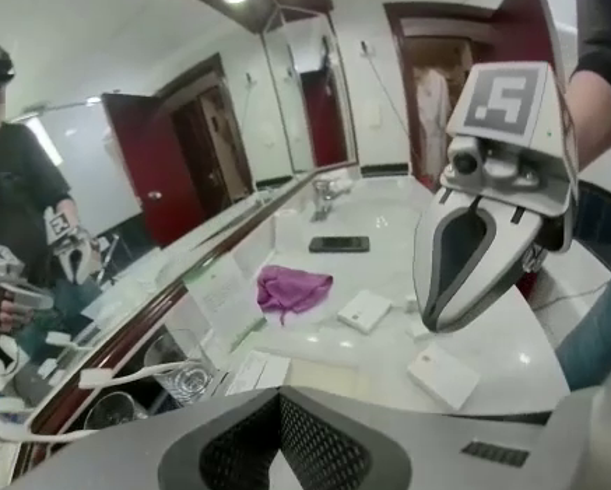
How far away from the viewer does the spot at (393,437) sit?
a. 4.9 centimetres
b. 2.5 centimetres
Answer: a.
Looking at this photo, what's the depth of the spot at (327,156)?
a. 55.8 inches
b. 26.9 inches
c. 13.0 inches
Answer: a.
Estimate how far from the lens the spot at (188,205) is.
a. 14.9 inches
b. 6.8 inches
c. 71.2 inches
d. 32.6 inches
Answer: c.
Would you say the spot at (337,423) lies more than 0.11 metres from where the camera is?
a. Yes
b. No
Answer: b.
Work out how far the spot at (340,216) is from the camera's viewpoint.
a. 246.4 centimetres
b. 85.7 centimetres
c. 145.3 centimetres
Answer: b.
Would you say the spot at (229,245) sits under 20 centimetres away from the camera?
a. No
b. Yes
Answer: a.
